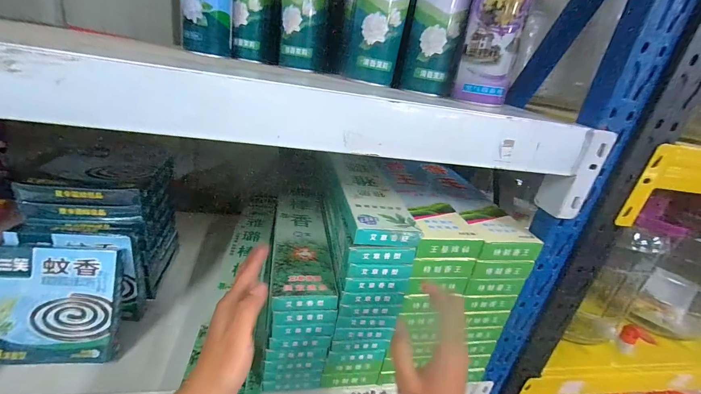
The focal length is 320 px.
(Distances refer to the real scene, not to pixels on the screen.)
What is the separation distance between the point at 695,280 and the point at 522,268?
0.526 meters

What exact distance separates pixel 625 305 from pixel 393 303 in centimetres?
43.4

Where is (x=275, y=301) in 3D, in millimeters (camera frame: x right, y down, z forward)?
(-78, 109, 332)

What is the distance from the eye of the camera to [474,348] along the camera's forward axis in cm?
42.6

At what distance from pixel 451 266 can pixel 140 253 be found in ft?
1.331

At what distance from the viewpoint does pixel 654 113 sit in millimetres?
314

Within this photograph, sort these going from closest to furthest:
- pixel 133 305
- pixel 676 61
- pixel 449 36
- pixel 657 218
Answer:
pixel 676 61 < pixel 449 36 < pixel 133 305 < pixel 657 218

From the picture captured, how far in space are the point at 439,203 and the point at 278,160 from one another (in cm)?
43.5

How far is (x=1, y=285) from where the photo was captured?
358mm

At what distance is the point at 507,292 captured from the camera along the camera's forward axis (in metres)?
0.397

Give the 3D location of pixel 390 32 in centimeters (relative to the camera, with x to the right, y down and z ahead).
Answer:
(4.8, -19.7, 38.2)

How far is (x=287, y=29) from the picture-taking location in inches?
16.69

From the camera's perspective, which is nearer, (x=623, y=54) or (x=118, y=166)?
(x=623, y=54)

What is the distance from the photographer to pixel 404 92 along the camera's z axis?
0.424 m

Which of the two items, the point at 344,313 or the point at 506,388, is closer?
the point at 344,313

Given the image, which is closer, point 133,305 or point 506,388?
point 133,305

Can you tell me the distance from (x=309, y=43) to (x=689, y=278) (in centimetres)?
83.7

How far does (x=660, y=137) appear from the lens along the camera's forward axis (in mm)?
325

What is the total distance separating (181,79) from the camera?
341 mm

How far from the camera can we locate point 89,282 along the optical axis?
0.380 meters

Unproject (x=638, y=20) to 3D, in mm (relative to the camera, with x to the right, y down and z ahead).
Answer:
(258, -159, 286)

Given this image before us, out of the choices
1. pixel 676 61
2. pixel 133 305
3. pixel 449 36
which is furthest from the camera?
pixel 133 305

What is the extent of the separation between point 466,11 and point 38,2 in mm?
742
